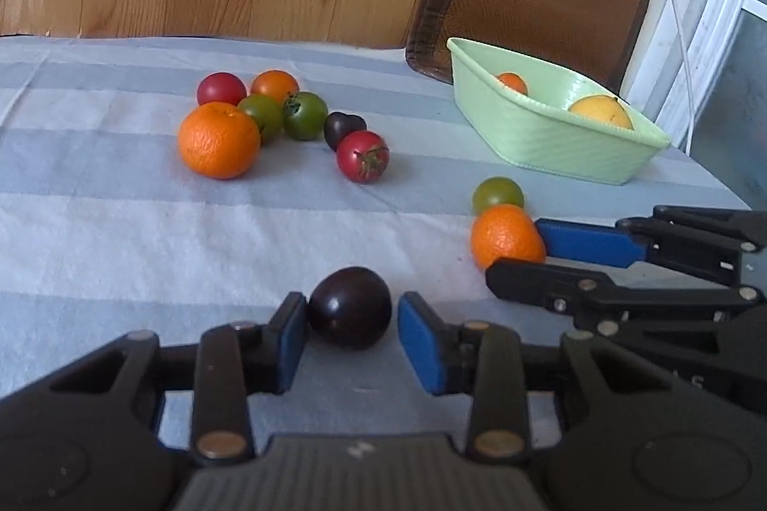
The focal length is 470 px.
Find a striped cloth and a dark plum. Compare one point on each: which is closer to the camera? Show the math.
Striped cloth: pixel (34, 216), depth ≈ 16.9 cm
Dark plum: pixel (350, 307), depth ≈ 14.5 cm
Comparison: 14.5 < 16.9
Answer: dark plum
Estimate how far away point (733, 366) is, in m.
0.09
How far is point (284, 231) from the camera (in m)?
0.21
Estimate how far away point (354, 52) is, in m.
0.50
